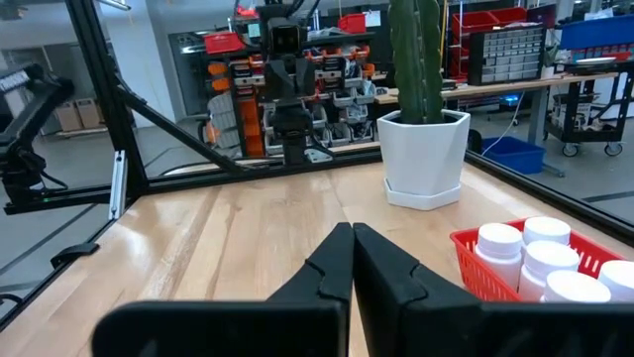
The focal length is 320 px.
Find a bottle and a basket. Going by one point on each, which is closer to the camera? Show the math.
Bottle: at (551, 257), depth ~ 25.6 cm
Basket: at (485, 284), depth ~ 28.6 cm
Comparison: 25.6 < 28.6
Closer: bottle
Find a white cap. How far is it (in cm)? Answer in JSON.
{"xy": [573, 287], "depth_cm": 22.5}
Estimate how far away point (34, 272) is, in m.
2.120
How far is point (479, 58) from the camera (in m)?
2.406
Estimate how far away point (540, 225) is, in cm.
29.6
